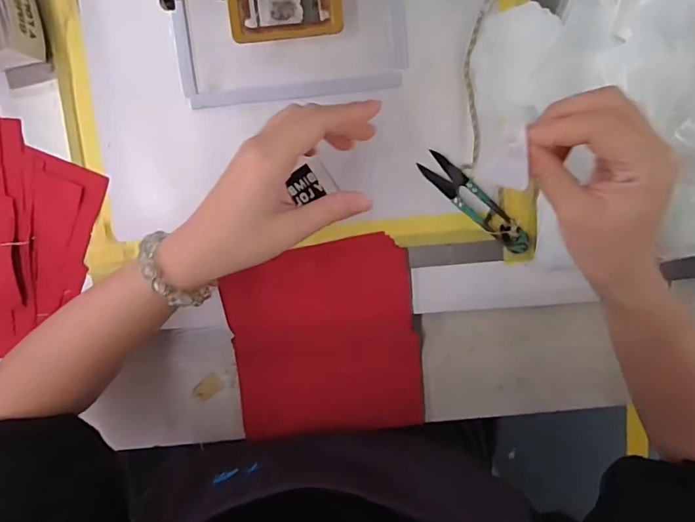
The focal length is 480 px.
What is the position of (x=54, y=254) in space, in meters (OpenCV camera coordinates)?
(-0.236, -0.005, 0.383)

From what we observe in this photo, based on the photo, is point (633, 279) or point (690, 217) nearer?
point (633, 279)

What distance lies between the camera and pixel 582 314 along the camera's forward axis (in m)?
0.403

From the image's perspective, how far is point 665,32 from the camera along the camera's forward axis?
1.103ft

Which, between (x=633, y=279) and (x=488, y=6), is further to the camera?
(x=488, y=6)

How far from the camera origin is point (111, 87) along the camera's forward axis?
0.367 m

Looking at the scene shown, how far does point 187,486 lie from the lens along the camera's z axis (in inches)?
13.26

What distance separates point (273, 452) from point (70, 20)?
372 millimetres

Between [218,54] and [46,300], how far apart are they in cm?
24.2

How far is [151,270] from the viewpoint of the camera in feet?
0.969

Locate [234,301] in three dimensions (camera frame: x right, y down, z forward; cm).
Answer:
(-9.3, 3.4, 38.9)

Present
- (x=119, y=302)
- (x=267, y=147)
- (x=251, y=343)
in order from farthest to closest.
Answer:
(x=251, y=343) → (x=119, y=302) → (x=267, y=147)

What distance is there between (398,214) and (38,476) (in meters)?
0.314

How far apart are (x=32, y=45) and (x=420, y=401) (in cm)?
41.2

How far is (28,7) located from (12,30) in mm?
28

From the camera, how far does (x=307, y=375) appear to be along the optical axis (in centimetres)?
40.6

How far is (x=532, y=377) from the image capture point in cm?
43.6

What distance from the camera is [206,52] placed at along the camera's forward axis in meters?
0.362

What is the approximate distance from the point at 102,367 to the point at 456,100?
32.9 cm

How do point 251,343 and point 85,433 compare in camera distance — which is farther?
point 251,343

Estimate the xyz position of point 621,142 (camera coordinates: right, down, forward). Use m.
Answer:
(0.140, -0.060, 0.242)

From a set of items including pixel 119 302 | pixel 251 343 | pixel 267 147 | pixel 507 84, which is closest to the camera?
pixel 267 147

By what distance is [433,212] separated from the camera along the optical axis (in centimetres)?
38.9
